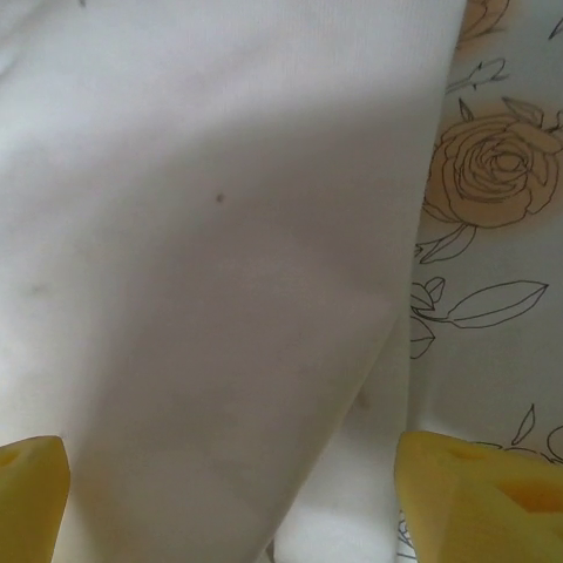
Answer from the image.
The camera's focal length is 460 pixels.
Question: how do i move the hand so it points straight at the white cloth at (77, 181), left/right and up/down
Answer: Left by 2 inches; up by 2 inches.

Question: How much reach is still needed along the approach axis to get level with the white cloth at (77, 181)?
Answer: 2 inches.

